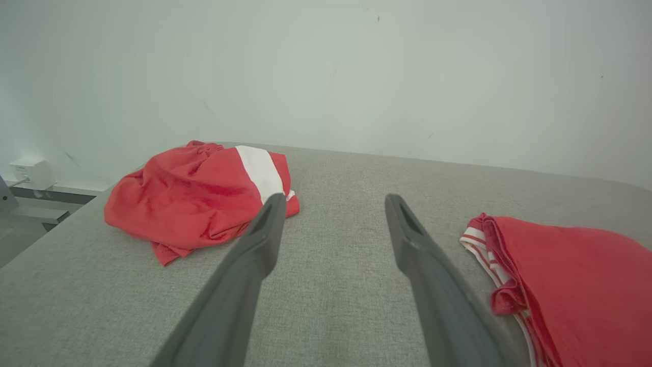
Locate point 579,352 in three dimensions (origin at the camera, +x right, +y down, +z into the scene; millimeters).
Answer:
(184, 115, 162)

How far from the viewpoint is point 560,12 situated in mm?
495

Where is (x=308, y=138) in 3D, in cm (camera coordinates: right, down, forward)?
(-4.2, -14.3, 64.9)

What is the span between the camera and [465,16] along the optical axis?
509 millimetres

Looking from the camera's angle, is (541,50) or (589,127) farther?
(589,127)

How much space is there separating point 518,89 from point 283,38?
0.567m

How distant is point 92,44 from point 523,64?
3.336 ft

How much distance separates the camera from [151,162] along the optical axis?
0.285 metres

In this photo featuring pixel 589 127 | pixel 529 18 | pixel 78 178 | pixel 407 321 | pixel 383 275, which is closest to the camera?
pixel 407 321

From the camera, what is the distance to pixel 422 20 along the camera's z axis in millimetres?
516

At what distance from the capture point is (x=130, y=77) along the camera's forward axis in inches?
23.10

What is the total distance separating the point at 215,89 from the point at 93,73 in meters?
0.312

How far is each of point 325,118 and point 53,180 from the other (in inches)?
34.35

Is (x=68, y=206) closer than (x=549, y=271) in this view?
No

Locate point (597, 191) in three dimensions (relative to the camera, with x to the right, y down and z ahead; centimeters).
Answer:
(49.5, -0.3, 42.0)

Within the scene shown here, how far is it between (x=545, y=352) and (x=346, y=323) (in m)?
0.147

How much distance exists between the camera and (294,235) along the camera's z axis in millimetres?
260

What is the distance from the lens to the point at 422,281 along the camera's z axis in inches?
2.93

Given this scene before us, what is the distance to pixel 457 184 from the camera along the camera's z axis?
0.381 metres

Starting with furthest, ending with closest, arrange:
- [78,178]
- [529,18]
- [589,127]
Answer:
[78,178] → [589,127] → [529,18]

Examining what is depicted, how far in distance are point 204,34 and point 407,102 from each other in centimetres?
49.3

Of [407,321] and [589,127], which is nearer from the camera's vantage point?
[407,321]

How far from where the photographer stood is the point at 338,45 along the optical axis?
1.788 ft
